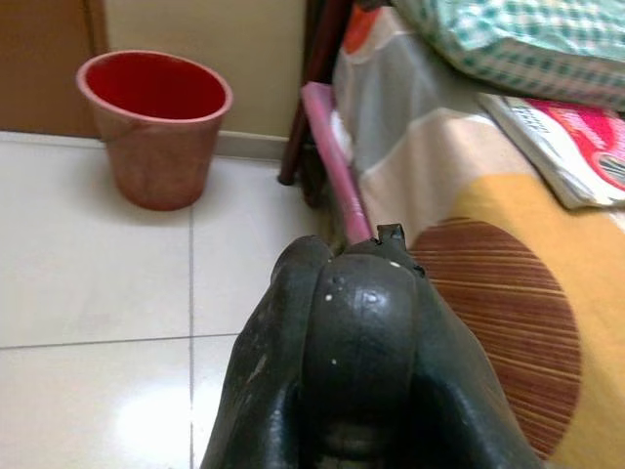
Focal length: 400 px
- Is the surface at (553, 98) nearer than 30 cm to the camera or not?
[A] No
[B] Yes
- A
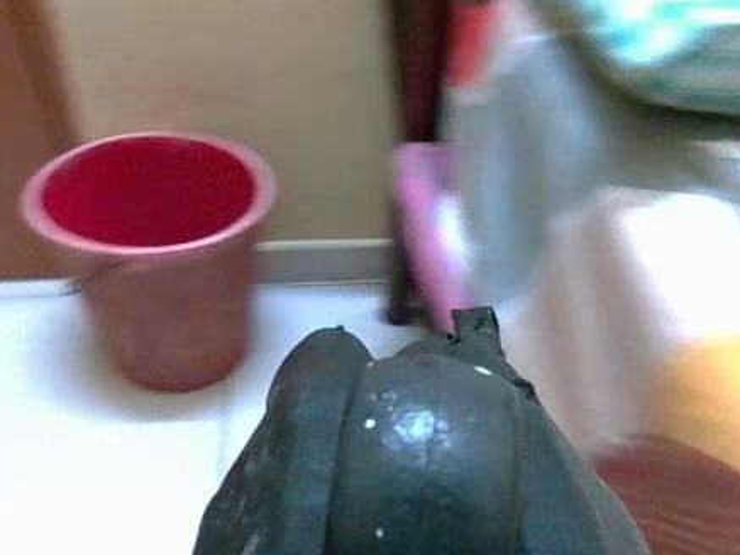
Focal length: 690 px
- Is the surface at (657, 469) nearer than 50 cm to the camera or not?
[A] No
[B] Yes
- B
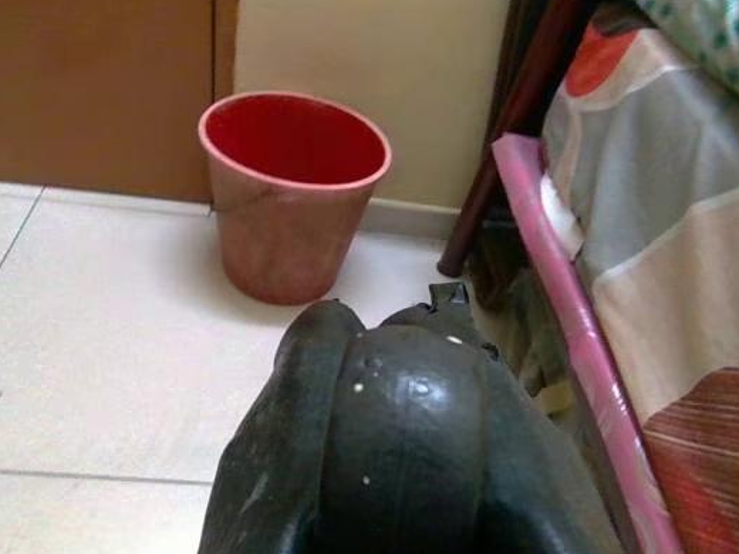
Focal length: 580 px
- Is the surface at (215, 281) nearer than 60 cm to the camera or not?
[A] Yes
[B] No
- B
